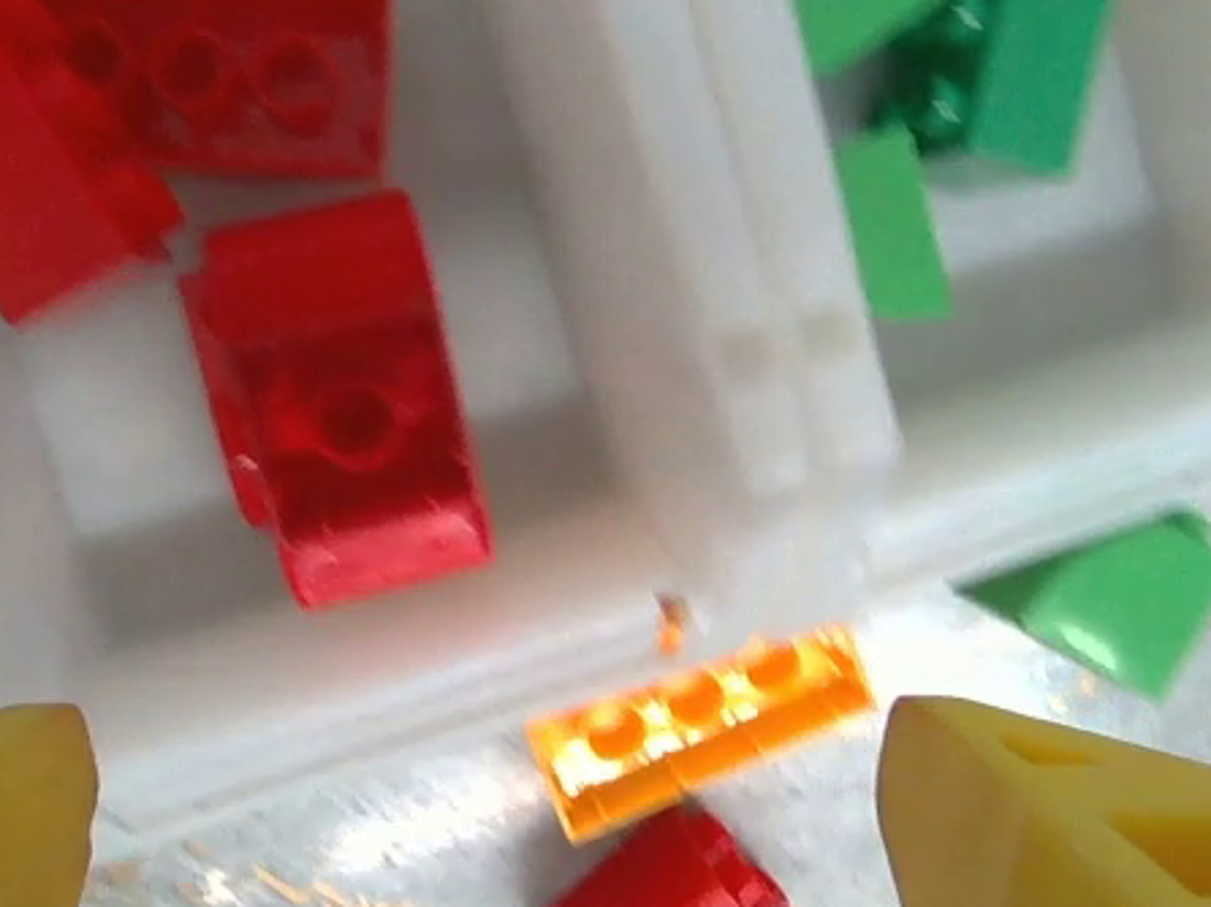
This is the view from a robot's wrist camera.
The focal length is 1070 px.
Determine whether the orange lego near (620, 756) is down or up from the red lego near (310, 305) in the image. down
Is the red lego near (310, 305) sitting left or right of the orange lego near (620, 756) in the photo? left
